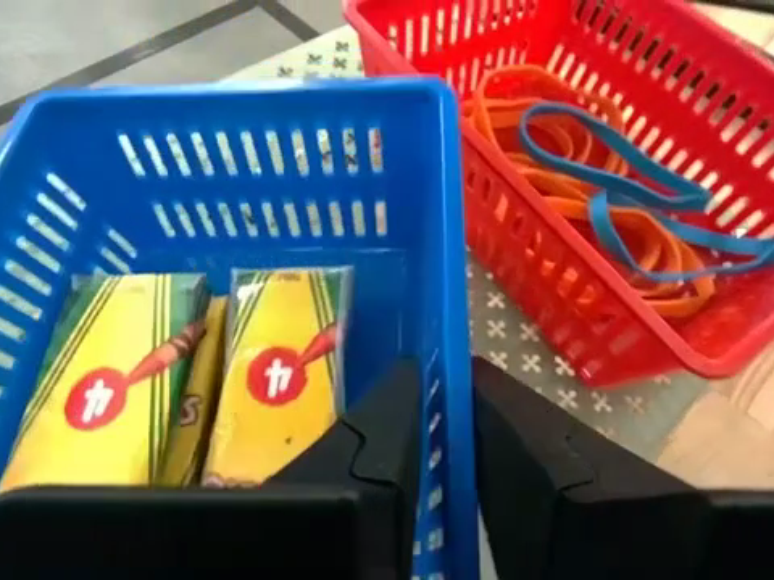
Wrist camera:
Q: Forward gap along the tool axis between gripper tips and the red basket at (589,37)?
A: Approx. 0.313 m
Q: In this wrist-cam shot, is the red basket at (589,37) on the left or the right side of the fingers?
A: Right
